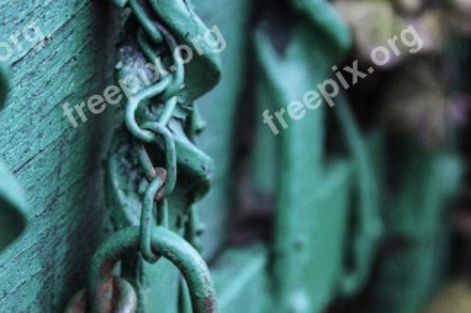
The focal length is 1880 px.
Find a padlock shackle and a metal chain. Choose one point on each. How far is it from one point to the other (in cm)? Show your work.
Padlock shackle: at (164, 251), depth ~ 57.3 cm
Metal chain: at (149, 95), depth ~ 58.2 cm
Gap in the image plane ~ 4.8 cm
Depth gap = 58.2 - 57.3 = 0.9 cm
Distance = sqrt(gap in the image plane**2 + depth gap**2) = sqrt(4.8**2 + 0.9**2) = 4.9 cm
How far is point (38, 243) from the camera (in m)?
0.606
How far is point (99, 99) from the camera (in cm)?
62.8
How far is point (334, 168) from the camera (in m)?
0.861
